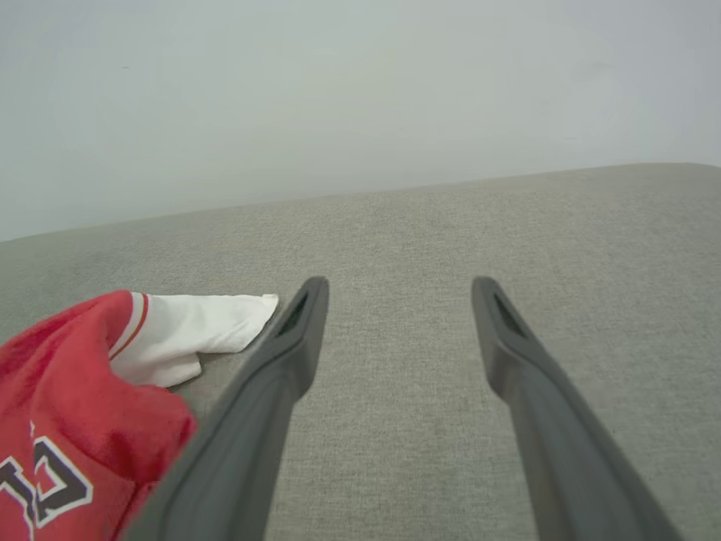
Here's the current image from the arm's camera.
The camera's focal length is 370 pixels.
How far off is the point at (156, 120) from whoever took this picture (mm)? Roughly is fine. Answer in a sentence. The estimated depth of the point at (156, 120) from the camera is 575 millimeters.
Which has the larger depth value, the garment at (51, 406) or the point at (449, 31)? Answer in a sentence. Ranking the garment at (51, 406) and the point at (449, 31) by depth, the farther comes out as the point at (449, 31).
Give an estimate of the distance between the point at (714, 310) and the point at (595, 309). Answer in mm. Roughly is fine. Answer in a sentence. The 3D distance between the point at (714, 310) and the point at (595, 309) comes to 75 millimeters.
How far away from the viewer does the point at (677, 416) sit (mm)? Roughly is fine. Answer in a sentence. The camera sees the point at (677, 416) at a depth of 175 millimeters.
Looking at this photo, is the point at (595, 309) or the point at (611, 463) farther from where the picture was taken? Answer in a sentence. Of the point at (595, 309) and the point at (611, 463), the camera is farther from the point at (595, 309).
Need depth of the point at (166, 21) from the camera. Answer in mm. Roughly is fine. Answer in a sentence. In this image, the depth of the point at (166, 21) is roughly 487 millimeters.
